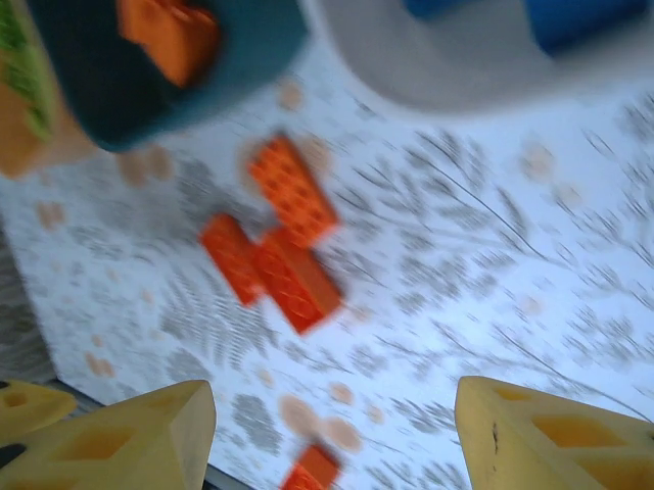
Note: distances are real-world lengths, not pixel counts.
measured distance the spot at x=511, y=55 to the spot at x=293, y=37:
4 inches
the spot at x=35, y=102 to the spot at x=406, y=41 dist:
13 inches
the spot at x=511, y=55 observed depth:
6 inches
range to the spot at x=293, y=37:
8 inches
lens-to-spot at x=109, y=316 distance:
18 inches
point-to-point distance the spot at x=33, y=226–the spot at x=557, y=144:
23 inches
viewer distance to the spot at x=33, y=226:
20 inches
